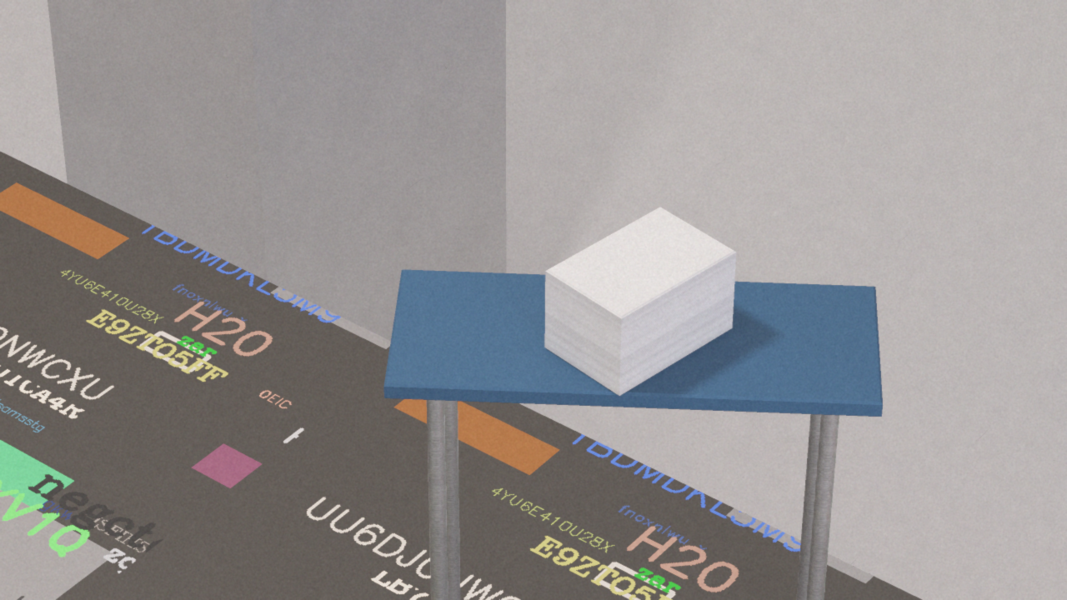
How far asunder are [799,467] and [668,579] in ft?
3.618

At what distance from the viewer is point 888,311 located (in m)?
2.709

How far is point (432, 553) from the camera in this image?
128.6 cm

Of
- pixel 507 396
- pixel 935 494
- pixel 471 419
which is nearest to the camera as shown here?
pixel 507 396

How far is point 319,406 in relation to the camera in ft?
5.076

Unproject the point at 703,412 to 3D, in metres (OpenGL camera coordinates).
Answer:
(0.147, -0.098, -2.592)

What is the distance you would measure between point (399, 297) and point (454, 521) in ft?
0.444

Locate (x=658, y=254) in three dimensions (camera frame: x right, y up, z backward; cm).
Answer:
(5.1, 1.9, -122.9)

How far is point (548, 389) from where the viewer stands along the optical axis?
122.3 centimetres

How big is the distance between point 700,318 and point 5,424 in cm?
45.6

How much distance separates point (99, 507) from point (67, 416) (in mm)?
76

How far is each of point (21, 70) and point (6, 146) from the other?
0.449ft

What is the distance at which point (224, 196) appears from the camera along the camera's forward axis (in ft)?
7.449

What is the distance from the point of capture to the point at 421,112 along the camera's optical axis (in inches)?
93.49

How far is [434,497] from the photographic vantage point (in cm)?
126.6

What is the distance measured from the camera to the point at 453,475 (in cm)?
134.3

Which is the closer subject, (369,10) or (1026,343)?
(369,10)

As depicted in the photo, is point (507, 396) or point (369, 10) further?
point (369, 10)

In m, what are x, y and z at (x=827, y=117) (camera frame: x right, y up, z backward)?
(0.290, 0.180, -2.962)

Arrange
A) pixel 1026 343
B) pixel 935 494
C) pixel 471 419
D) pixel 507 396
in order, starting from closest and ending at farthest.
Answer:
pixel 507 396 → pixel 471 419 → pixel 935 494 → pixel 1026 343

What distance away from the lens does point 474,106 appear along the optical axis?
2435 mm

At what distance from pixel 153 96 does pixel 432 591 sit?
3.392 ft

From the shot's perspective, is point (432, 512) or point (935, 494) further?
point (935, 494)
